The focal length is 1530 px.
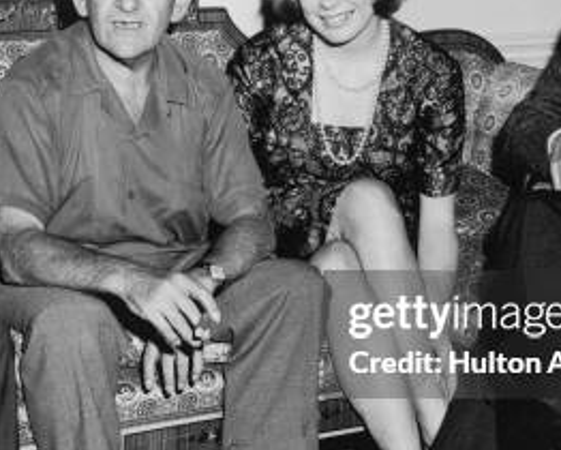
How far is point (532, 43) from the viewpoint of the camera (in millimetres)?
5010

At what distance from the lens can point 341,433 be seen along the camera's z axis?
368 centimetres

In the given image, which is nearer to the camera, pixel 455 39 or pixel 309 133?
pixel 309 133

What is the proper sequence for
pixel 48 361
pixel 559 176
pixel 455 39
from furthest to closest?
pixel 455 39 > pixel 559 176 > pixel 48 361

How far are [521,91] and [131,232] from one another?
1.37 meters

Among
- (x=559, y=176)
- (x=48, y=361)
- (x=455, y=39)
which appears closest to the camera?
(x=48, y=361)

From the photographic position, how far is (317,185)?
361 centimetres

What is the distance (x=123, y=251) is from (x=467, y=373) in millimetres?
785

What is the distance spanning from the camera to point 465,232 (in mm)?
3970

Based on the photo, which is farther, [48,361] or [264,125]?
[264,125]

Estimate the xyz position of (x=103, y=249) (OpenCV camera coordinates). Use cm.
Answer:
(-38, 5, 332)

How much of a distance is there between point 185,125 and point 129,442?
70 cm

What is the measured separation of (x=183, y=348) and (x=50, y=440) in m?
0.35

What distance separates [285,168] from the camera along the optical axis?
363 centimetres

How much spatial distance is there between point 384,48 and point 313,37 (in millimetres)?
169

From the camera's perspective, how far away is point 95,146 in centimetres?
327

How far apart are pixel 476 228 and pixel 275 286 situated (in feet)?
3.08

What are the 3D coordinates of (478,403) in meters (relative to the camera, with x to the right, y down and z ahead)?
(0.41, 0.37, 3.21)

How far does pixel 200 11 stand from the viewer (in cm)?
406

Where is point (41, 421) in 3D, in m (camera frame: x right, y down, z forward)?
(-0.47, 0.38, 3.00)

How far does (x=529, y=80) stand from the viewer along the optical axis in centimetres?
421

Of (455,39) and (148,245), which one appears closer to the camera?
(148,245)

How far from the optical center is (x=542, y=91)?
12.8ft
